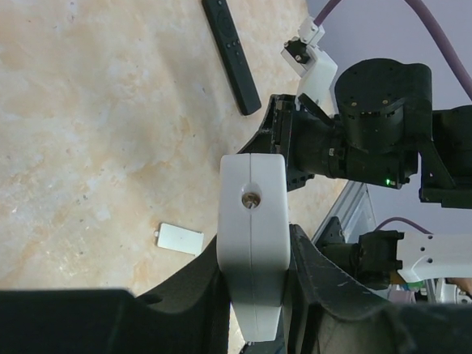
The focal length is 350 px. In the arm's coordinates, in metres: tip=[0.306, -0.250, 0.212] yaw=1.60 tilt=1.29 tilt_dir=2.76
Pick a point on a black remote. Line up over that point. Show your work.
Black remote: pixel (234, 67)
Where the gripper would land: (51, 245)
Gap right in the image ~ 0.185 m
Gap up in the image ~ 0.232 m
Image right, in the arm's axes = (cos(yaw), sin(yaw)) = (cos(1.60), sin(1.60)) = (-0.029, 1.000)
Image up, in the arm's axes = (-sin(yaw), cos(yaw)) = (-1.000, -0.029)
Move = gap right * image right + gap up * image up = 0.185 * (-0.029, 1.000) + 0.232 * (-1.000, -0.029) = (-0.237, 0.178) m
Goal = tip + move = (0.306, -0.250) + (-0.237, 0.178) = (0.069, -0.072) m
Distance to move = sqrt((-0.237)**2 + 0.178**2) = 0.296 m
Lined up to begin with (within 0.02 m)? 0.296 >= 0.02, so no
